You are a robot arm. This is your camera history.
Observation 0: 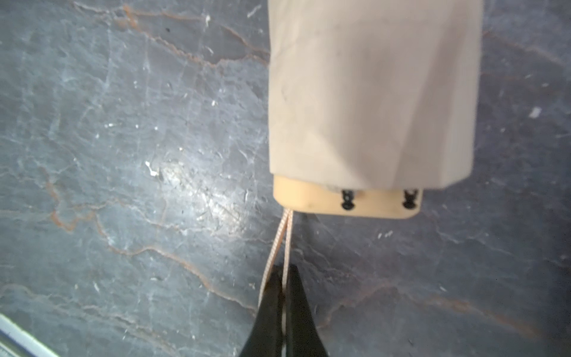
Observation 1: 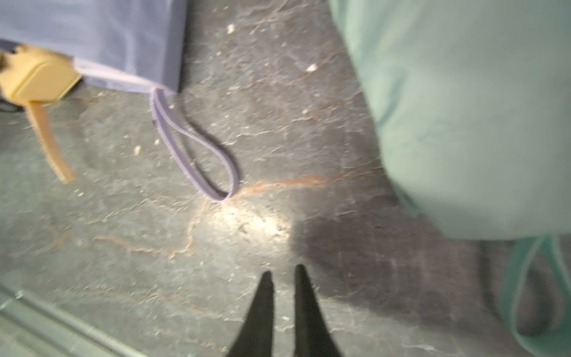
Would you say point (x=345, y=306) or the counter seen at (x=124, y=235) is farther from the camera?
counter seen at (x=124, y=235)

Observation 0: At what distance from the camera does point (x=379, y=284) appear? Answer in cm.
9.7

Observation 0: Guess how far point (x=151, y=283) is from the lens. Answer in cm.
10.4

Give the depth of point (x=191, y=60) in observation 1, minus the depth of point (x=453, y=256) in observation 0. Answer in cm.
3.1

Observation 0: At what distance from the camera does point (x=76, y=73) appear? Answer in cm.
9.7

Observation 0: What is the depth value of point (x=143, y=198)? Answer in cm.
10.1

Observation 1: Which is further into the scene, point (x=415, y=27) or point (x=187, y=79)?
point (x=187, y=79)

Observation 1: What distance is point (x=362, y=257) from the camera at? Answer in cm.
10.9

